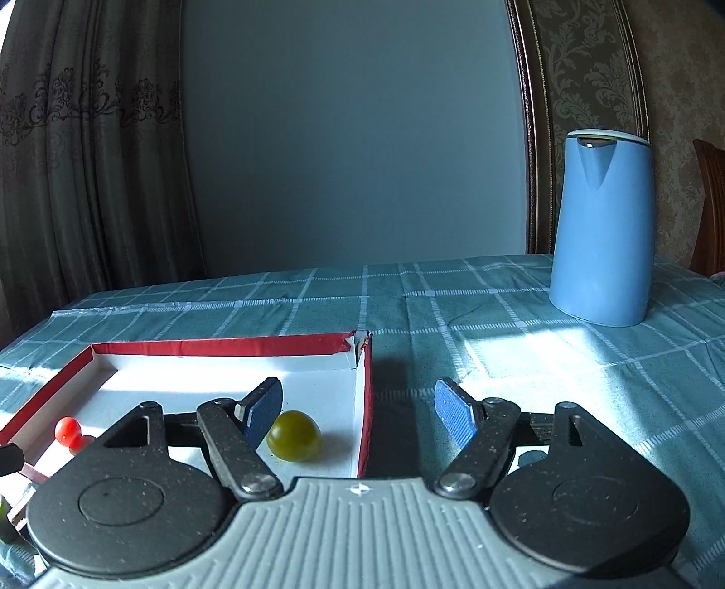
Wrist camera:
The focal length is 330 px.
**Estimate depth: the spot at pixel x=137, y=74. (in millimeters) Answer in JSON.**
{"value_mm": 859}

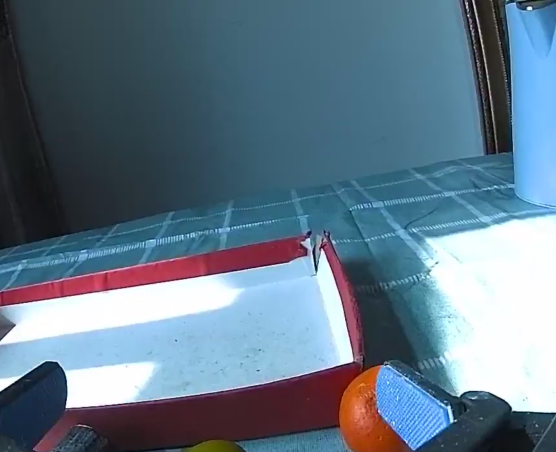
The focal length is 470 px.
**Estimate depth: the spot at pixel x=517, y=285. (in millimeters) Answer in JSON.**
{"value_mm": 315}

